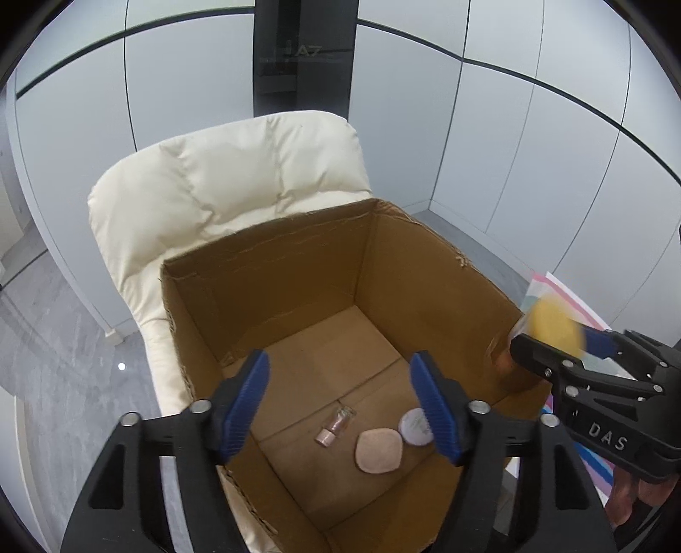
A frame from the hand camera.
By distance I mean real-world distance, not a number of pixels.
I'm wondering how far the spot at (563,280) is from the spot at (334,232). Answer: 137.5 cm
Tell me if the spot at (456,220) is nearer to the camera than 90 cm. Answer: No
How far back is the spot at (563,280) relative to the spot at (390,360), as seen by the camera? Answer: 60.3 cm
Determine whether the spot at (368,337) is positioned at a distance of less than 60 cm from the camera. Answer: Yes
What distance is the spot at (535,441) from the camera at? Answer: 5.6 cm
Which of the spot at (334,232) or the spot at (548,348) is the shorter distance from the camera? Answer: The spot at (548,348)
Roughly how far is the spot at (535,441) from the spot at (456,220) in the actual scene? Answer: 164.9 cm
